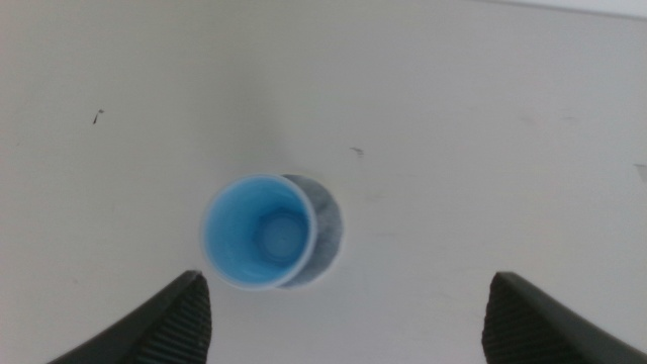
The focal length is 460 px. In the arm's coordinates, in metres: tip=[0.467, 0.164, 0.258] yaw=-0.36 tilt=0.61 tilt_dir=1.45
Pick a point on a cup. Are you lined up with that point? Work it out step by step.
Cup: at (260, 231)
Going straight down, the gripper lands at: (384, 296)
Gap right in the picture: about -0.095 m
Gap up in the picture: about 0.049 m
Picture right, in the arm's axes = (cos(yaw), sin(yaw)) = (cos(-0.36), sin(-0.36)) = (0.936, -0.352)
Picture up, in the arm's axes = (-sin(yaw), cos(yaw)) = (0.352, 0.936)
Move = gap right * picture right + gap up * picture up = -0.095 * (0.936, -0.352) + 0.049 * (0.352, 0.936) = (-0.072, 0.079) m
Target = tip + move = (0.467, 0.164) + (-0.072, 0.079) = (0.395, 0.243) m
Length of the move = sqrt((-0.072)^2 + 0.079^2) = 0.107 m
Lined up (within 0.02 m)? 0.107 >= 0.02, so no
